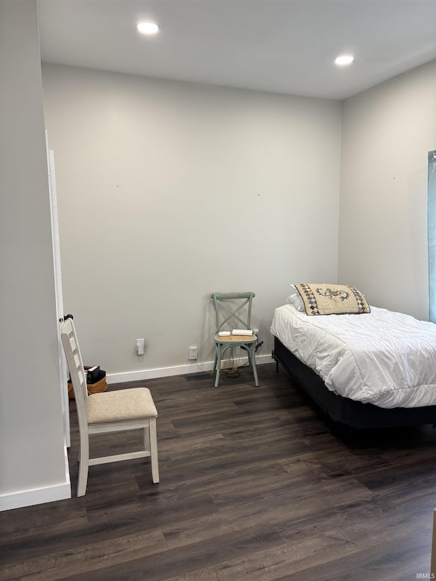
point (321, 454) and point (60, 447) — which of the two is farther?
point (321, 454)

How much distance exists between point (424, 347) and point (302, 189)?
2346 mm

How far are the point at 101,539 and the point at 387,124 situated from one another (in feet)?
13.3

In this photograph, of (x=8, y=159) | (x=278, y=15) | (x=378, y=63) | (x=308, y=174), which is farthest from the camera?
(x=308, y=174)

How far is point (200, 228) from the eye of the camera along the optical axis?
4.10 metres

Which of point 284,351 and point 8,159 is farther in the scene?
point 284,351

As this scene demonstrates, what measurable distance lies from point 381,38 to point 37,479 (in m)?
3.69

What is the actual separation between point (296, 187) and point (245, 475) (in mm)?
3066

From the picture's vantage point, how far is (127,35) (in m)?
2.94

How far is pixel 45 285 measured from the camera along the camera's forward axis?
2088 millimetres

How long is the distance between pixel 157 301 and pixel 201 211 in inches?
39.6

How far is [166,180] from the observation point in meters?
3.93

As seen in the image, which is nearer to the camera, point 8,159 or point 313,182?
point 8,159

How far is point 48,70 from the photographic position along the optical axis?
3.45 metres

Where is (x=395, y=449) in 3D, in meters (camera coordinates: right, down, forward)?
(1.20, 1.08, 2.73)

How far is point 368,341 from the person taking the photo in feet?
9.03

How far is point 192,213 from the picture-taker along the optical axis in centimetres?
405

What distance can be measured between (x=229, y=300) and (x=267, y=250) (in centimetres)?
69

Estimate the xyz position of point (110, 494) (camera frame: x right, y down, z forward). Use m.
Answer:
(-0.60, 1.14, 2.26)

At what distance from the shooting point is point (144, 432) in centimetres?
247

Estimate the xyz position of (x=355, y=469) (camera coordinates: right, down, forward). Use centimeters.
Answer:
(85, 111, 251)

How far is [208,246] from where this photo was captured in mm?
4141

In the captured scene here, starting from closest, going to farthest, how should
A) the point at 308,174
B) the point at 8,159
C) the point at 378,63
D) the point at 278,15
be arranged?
the point at 8,159 → the point at 278,15 → the point at 378,63 → the point at 308,174
